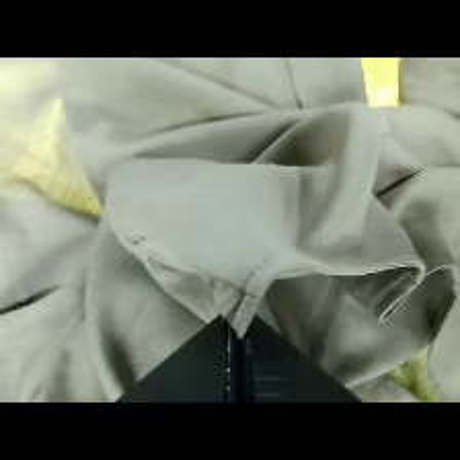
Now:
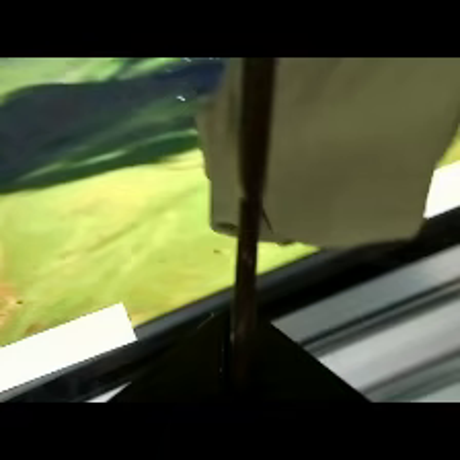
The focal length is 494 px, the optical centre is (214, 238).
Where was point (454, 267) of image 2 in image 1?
out of view
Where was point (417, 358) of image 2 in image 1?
out of view
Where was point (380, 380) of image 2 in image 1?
out of view
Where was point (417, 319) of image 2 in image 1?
out of view
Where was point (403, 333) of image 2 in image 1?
out of view
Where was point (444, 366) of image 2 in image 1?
out of view
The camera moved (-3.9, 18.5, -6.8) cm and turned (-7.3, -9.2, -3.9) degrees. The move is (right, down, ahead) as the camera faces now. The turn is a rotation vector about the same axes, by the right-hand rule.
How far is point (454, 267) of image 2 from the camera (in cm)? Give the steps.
In image 1: out of view, so can't triangulate
Depth ~ 40.2 cm
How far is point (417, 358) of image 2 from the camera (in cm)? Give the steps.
In image 1: out of view, so can't triangulate
Depth ~ 40.8 cm
